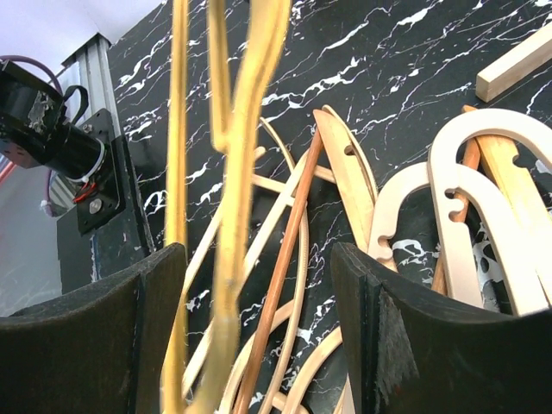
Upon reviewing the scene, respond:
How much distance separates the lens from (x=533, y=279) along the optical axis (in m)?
0.180

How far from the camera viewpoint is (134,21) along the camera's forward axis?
59.0 centimetres

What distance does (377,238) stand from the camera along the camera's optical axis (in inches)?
8.47

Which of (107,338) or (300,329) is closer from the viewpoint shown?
(107,338)

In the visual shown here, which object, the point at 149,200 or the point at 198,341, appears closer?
the point at 198,341

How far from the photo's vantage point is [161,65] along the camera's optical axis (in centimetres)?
48.8

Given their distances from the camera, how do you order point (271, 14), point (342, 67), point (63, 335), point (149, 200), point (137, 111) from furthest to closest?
point (137, 111) > point (149, 200) > point (342, 67) > point (271, 14) > point (63, 335)

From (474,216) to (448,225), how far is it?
54 mm

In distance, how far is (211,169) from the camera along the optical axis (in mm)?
362

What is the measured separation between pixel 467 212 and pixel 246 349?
19.0 cm

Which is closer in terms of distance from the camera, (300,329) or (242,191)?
(242,191)

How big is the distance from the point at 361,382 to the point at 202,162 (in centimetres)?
30.6

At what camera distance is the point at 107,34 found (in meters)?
0.616

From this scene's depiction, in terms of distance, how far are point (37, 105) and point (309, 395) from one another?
0.383 meters

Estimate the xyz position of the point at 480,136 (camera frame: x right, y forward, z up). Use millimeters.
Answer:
(134, 221, 48)

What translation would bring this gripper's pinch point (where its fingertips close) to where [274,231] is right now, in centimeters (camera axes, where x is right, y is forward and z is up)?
(0.6, 14.9, -0.2)

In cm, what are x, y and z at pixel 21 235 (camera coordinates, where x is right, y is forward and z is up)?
(-36.4, 47.7, -3.7)

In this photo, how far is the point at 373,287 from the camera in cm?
9.6

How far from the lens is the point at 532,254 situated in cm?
18.5

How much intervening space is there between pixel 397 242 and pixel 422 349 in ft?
0.637

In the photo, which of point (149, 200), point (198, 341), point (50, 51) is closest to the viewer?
point (198, 341)

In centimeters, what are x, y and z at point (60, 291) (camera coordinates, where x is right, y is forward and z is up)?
(-25.3, 39.4, -9.5)

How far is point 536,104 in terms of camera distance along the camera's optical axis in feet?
0.807

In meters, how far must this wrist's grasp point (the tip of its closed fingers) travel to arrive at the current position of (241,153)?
0.046

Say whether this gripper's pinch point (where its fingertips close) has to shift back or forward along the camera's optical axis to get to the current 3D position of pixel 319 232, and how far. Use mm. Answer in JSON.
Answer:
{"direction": "forward", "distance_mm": 132}

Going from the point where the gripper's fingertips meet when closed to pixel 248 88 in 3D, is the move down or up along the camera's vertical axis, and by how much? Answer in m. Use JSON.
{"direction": "up", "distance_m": 0.075}
